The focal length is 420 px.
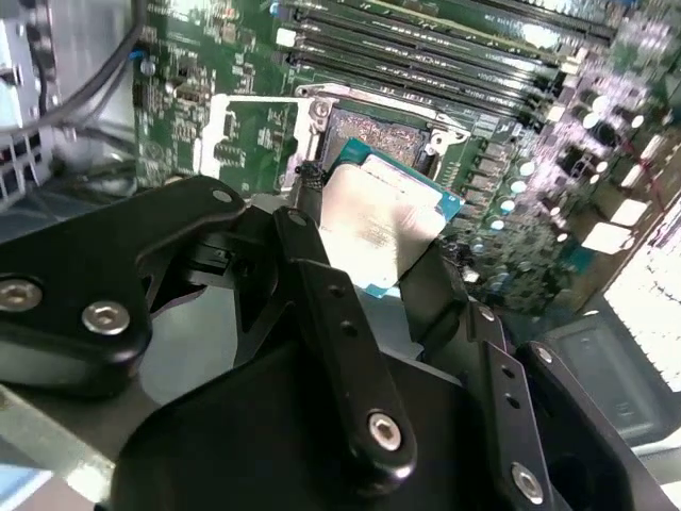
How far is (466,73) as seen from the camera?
22.8 centimetres

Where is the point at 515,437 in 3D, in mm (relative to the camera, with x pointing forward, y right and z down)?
(74, 31, 33)

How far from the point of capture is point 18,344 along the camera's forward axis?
2.09 inches

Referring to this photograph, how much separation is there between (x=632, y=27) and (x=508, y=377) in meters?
0.218

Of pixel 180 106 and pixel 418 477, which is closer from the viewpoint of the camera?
pixel 418 477

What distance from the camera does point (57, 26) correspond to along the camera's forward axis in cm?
23.8

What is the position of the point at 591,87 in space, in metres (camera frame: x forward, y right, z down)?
(0.230, 0.139, -0.091)

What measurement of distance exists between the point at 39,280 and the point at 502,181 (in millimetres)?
255

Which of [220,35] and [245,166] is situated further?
[245,166]

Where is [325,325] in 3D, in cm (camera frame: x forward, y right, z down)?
(7.5, -0.2, 1.3)

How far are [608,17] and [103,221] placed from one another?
0.247m

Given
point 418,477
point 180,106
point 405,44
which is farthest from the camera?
point 180,106

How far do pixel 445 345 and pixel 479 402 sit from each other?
1.38 inches

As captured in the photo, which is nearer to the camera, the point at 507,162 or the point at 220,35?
the point at 220,35

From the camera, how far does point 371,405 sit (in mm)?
64

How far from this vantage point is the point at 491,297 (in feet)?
1.039

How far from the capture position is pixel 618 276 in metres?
0.256

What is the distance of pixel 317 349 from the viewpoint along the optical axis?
7.2 cm

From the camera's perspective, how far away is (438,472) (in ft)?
0.221

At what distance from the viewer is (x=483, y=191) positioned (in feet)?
0.873

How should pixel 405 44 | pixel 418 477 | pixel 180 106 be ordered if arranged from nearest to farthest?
pixel 418 477 < pixel 405 44 < pixel 180 106

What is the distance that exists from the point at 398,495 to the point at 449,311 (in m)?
0.074

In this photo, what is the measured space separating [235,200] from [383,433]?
6.7 centimetres
